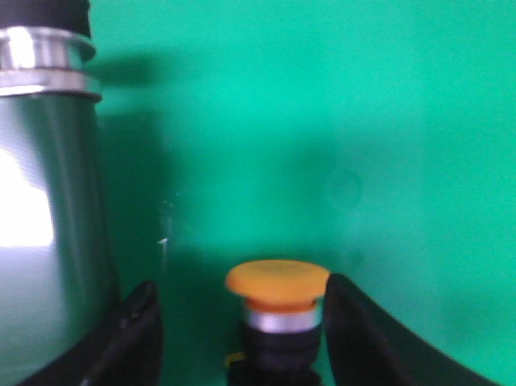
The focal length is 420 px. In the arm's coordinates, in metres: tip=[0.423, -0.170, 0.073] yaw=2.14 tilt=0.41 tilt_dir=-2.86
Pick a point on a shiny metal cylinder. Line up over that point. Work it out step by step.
Shiny metal cylinder: pixel (24, 216)
Going straight down, the gripper lands at: (242, 301)
Offset right in the picture ≈ -0.055 m
Offset up in the picture ≈ 0.028 m
Picture right, in the arm's axes = (cos(yaw), sin(yaw)) = (cos(2.14), sin(2.14)) = (-0.539, 0.842)
Picture up, in the arm's axes = (-sin(yaw), cos(yaw)) = (-0.842, -0.539)
Move = offset right × picture right + offset up × picture up = -0.055 × (-0.539, 0.842) + 0.028 × (-0.842, -0.539) = (0.006, -0.061) m
New position = tip + move = (0.423, -0.170) + (0.006, -0.061) = (0.429, -0.231) m
Length of the move = √(0.006² + (-0.061)²) = 0.061 m
Lined up to begin with (within 0.02 m)? 0.061 ≥ 0.02, so no
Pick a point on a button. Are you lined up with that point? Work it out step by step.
Button: pixel (276, 297)
Going straight down, the gripper lands at: (242, 301)
Offset right in the picture ≈ 0.010 m
Offset up in the picture ≈ 0.002 m
Picture right, in the arm's axes = (cos(yaw), sin(yaw)) = (cos(2.14), sin(2.14)) = (-0.539, 0.842)
Picture up, in the arm's axes = (-sin(yaw), cos(yaw)) = (-0.842, -0.539)
Move = offset right × picture right + offset up × picture up = 0.010 × (-0.539, 0.842) + 0.002 × (-0.842, -0.539) = (-0.007, 0.007) m
New position = tip + move = (0.423, -0.170) + (-0.007, 0.007) = (0.416, -0.163) m
Length of the move = √((-0.007)² + 0.007²) = 0.010 m
Lined up (within 0.02 m)? 0.010 < 0.02, so yes
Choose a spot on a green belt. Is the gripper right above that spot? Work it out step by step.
Green belt: pixel (310, 130)
Going straight down, the gripper lands at: (242, 301)
Offset right in the picture ≈ 0.031 m
Offset up in the picture ≈ 0.057 m
Picture right, in the arm's axes = (cos(yaw), sin(yaw)) = (cos(2.14), sin(2.14)) = (-0.539, 0.842)
Picture up, in the arm's axes = (-sin(yaw), cos(yaw)) = (-0.842, -0.539)
Move = offset right × picture right + offset up × picture up = 0.031 × (-0.539, 0.842) + 0.057 × (-0.842, -0.539) = (-0.065, -0.005) m
New position = tip + move = (0.423, -0.170) + (-0.065, -0.005) = (0.358, -0.175) m
Length of the move = √((-0.065)² + (-0.005)²) = 0.065 m
Lined up (within 0.02 m)? 0.065 ≥ 0.02, so no
